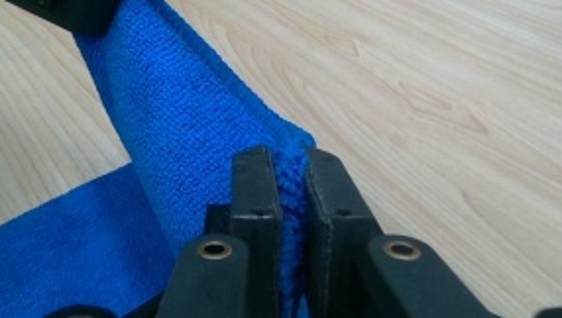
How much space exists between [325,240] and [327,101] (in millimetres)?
206

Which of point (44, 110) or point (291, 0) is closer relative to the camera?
point (44, 110)

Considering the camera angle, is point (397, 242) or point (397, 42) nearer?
point (397, 242)

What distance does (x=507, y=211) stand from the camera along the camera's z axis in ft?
0.73

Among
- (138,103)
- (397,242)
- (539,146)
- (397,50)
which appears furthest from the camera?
(397,50)

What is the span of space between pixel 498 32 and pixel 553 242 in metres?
0.18

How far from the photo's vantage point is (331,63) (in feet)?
0.98

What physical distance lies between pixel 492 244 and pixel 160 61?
0.566ft

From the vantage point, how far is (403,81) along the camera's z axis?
28.9 centimetres

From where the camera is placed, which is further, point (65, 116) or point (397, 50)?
point (397, 50)

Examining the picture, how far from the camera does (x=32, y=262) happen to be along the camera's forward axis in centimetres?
18.5

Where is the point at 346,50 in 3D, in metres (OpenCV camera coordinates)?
(0.047, -0.079, 0.311)

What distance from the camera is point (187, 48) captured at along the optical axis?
13.5cm

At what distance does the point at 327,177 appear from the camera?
8.9cm

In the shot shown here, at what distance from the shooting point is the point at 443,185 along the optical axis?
0.23 meters

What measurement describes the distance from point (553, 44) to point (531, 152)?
12.0 centimetres

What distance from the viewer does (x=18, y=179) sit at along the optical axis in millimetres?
224

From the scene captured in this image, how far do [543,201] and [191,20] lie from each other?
0.26m

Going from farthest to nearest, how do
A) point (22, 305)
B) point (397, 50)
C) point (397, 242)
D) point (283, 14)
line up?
point (283, 14) > point (397, 50) > point (22, 305) > point (397, 242)

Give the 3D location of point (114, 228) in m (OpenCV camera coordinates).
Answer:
(-0.080, 0.033, 0.199)

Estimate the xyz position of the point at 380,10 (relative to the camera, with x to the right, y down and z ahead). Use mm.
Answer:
(79, -119, 347)

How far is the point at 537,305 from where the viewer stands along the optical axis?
19.1 centimetres

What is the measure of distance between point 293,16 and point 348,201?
0.941 ft
